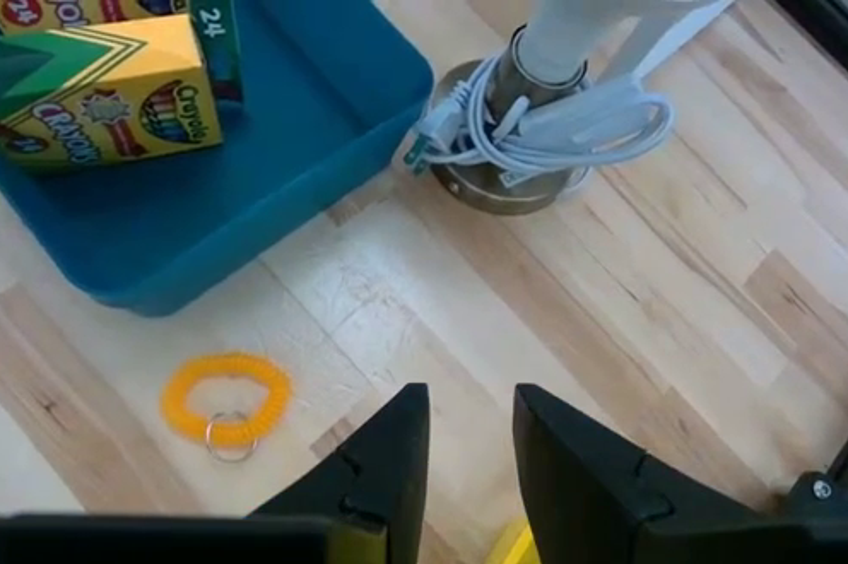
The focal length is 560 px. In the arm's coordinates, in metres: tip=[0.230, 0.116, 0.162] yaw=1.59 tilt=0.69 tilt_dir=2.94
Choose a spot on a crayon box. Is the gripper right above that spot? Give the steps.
Crayon box: pixel (82, 96)
Spot straight below the gripper: (374, 454)
Offset right in the picture ≈ -0.134 m
Offset up in the picture ≈ 0.138 m
Picture right, in the arm's axes = (cos(yaw), sin(yaw)) = (cos(1.59), sin(1.59)) = (-0.019, 1.000)
Picture up, in the arm's axes = (-sin(yaw), cos(yaw)) = (-1.000, -0.019)
Move = offset right * picture right + offset up * picture up = -0.134 * (-0.019, 1.000) + 0.138 * (-1.000, -0.019) = (-0.135, -0.137) m
Goal = tip + move = (0.230, 0.116) + (-0.135, -0.137) = (0.095, -0.021) m
Length of the move = sqrt((-0.135)^2 + (-0.137)^2) = 0.192 m
Lined up (within 0.02 m)? 0.192 >= 0.02, so no
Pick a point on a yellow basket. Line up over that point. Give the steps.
Yellow basket: pixel (512, 561)
Spot straight below the gripper: (374, 454)
Offset right in the picture ≈ 0.050 m
Offset up in the picture ≈ -0.044 m
Picture right, in the arm's axes = (cos(yaw), sin(yaw)) = (cos(1.59), sin(1.59)) = (-0.019, 1.000)
Picture up, in the arm's axes = (-sin(yaw), cos(yaw)) = (-1.000, -0.019)
Move = offset right * picture right + offset up * picture up = 0.050 * (-0.019, 1.000) + (-0.044) * (-1.000, -0.019) = (0.043, 0.051) m
Goal = tip + move = (0.230, 0.116) + (0.043, 0.051) = (0.273, 0.167) m
Length of the move = sqrt(0.043^2 + 0.051^2) = 0.067 m
Lined up already (within 0.02 m)? 0.067 >= 0.02, so no
